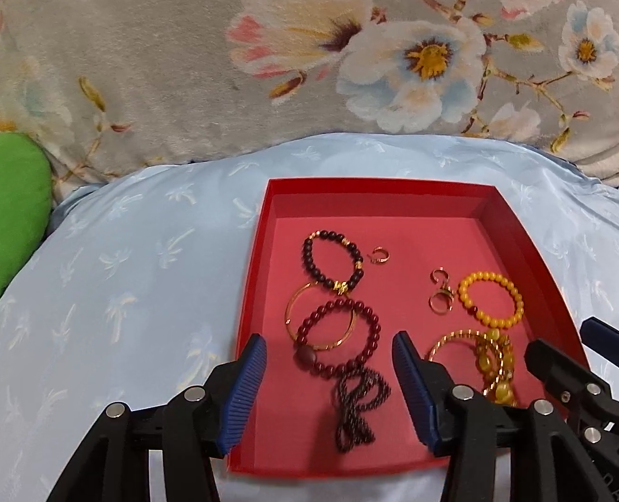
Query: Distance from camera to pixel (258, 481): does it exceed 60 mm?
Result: Yes.
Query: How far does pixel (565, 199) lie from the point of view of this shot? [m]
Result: 0.303
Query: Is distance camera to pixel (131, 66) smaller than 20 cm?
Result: No.
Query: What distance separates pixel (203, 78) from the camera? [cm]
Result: 31.1
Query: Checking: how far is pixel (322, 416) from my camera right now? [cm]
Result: 16.6
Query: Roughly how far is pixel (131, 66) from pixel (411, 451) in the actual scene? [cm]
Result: 49.6
